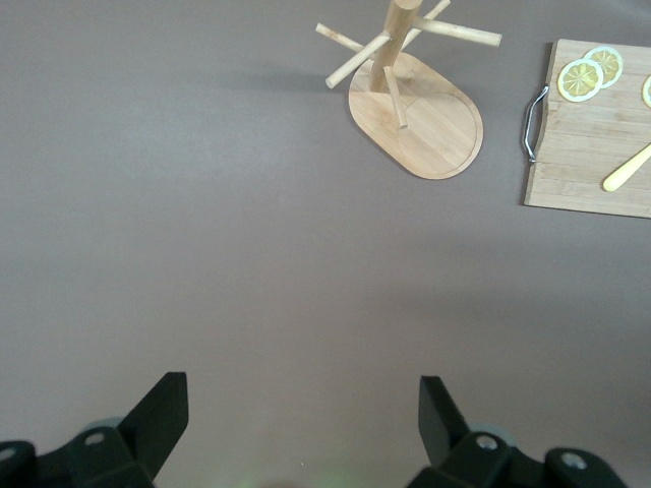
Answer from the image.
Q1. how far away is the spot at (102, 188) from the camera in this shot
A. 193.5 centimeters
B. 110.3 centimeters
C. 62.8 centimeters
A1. C

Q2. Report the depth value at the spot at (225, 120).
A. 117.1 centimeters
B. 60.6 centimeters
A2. B

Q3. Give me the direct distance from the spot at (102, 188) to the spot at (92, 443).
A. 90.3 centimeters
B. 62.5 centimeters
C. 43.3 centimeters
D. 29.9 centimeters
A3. B

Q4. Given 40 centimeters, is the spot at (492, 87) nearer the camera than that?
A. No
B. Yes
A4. A

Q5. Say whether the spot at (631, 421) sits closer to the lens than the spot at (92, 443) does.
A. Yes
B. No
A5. B

